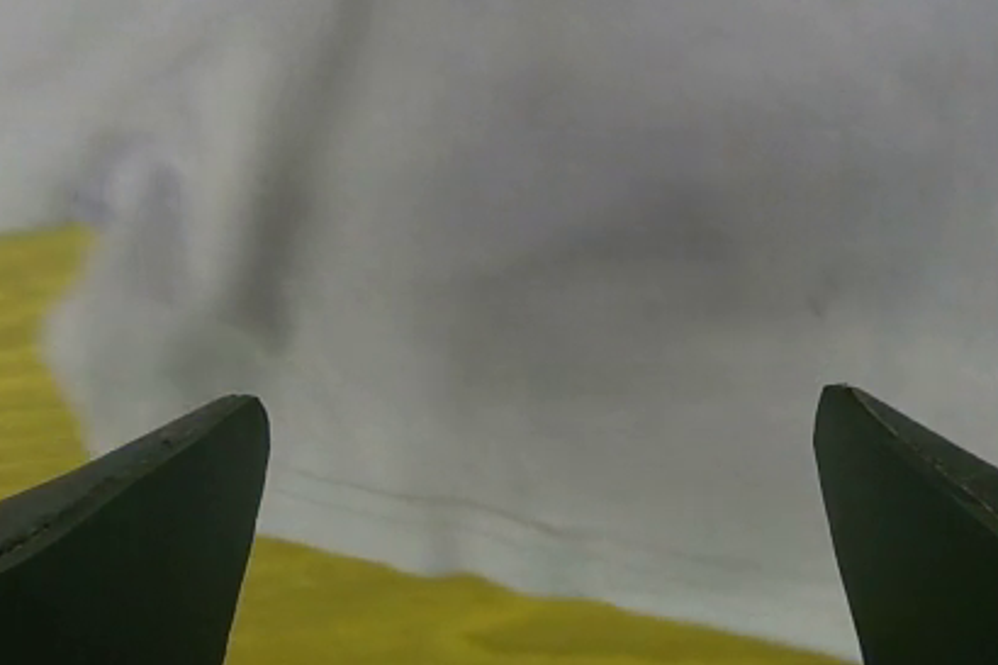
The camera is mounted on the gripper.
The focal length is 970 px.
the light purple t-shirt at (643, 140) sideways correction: 2 centimeters to the right
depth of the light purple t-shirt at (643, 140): 17 centimeters
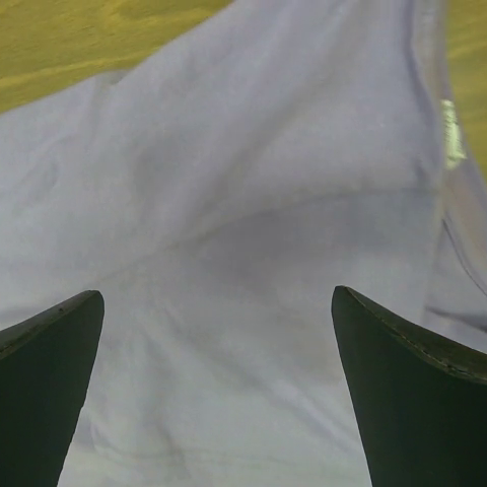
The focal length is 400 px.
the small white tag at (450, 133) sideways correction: 11 centimeters to the right
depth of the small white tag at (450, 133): 18 centimeters
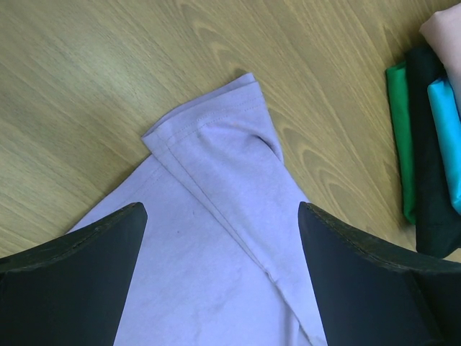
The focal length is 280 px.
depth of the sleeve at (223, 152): 26 centimeters
